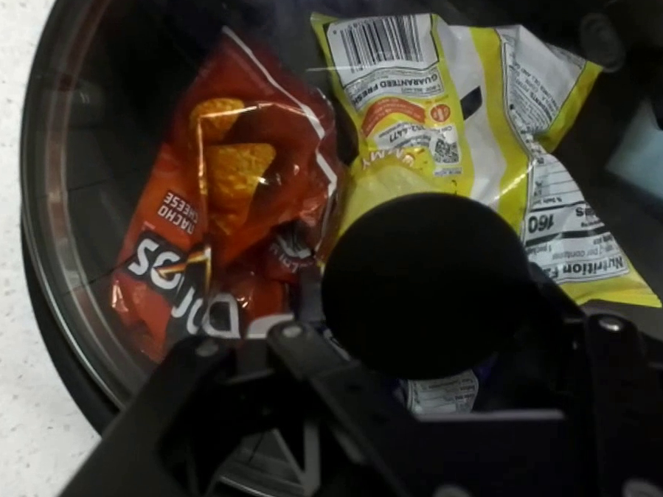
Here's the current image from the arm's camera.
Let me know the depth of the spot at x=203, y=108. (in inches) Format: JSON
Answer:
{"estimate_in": 7.8}
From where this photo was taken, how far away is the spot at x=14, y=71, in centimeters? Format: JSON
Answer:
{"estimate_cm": 24.2}
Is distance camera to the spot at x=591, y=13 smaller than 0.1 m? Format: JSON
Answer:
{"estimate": false}
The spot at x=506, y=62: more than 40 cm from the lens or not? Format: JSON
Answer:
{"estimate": false}
